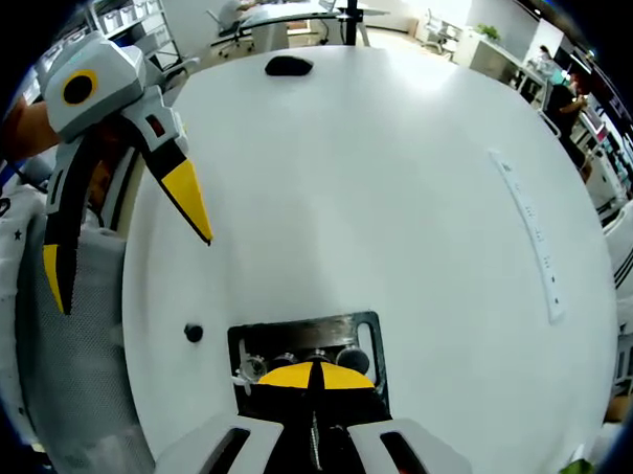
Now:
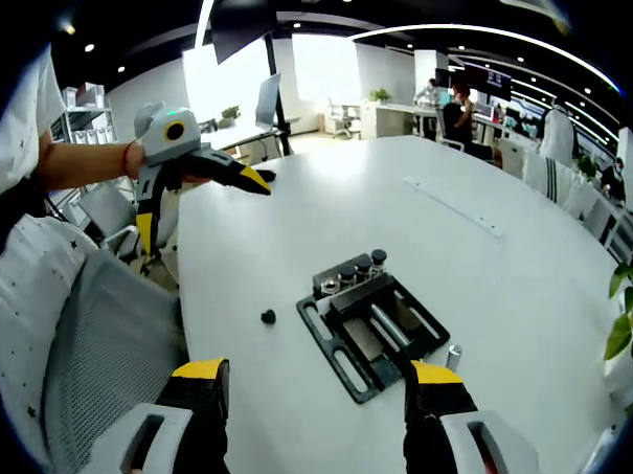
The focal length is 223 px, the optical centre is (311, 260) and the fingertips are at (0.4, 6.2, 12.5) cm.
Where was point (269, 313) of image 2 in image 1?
[195, 329]
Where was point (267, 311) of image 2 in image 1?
[194, 325]
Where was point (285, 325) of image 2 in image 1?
[210, 349]
